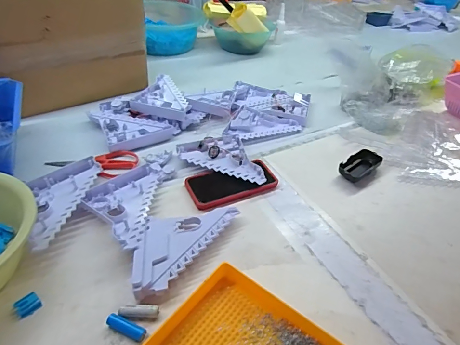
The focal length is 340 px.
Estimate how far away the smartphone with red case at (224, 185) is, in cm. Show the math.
Endpoints: (189, 195), (272, 171)
Physical size ≈ 16.1 cm
Apparent size = √((272 - 189)² + (195 - 171)²) = 86 px
Distance from the camera = focal length · physical size / apparent size = 340 · 16.1 / 86 = 63.7 cm
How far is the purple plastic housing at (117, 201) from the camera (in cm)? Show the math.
Endpoints: (108, 222), (163, 171)
Physical size ≈ 12.2 cm
Apparent size = √((163 - 108)² + (222 - 171)²) = 75 px
Distance from the camera = focal length · physical size / apparent size = 340 · 12.2 / 75 = 55.3 cm
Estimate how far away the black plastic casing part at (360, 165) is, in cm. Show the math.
Endpoints: (344, 177), (376, 153)
Physical size ≈ 8.6 cm
Apparent size = √((376 - 344)² + (177 - 153)²) = 40 px
Distance from the camera = focal length · physical size / apparent size = 340 · 8.6 / 40 = 73.1 cm
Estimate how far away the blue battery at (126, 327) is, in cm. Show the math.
Endpoints: (106, 317), (145, 337)
Physical size ≈ 5.3 cm
Apparent size = √((145 - 106)² + (337 - 317)²) = 44 px
Distance from the camera = focal length · physical size / apparent size = 340 · 5.3 / 44 = 41.0 cm
